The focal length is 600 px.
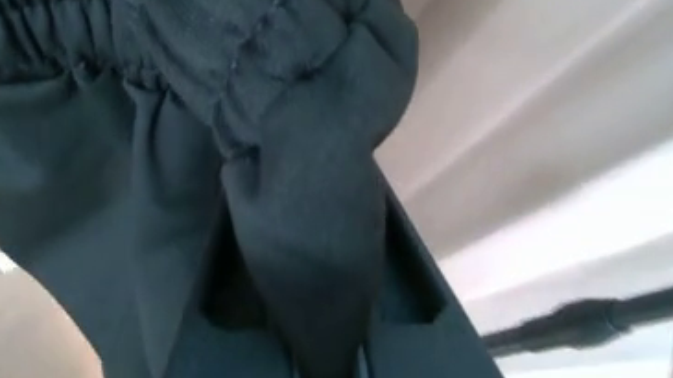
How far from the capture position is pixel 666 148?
59.0 cm

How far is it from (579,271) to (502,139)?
0.687ft

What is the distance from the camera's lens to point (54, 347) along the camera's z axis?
1.01 meters

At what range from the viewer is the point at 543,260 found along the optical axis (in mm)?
867

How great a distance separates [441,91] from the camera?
770mm

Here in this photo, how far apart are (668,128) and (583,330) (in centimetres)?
24.3

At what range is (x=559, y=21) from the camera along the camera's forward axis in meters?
0.64

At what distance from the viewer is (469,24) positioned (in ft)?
2.23

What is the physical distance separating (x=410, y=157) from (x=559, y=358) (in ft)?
1.17

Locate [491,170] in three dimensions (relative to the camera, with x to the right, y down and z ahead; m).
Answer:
(0.201, -0.026, 0.827)

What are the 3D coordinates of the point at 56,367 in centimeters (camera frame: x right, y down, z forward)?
(-49.4, 31.7, 100.1)

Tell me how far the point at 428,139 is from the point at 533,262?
8.83 inches

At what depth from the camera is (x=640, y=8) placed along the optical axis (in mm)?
606

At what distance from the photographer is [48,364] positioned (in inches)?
39.25

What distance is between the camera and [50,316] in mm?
1029

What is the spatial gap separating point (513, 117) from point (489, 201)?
11.8 cm

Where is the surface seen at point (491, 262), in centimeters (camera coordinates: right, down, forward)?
(21.9, 10.6, 90.6)
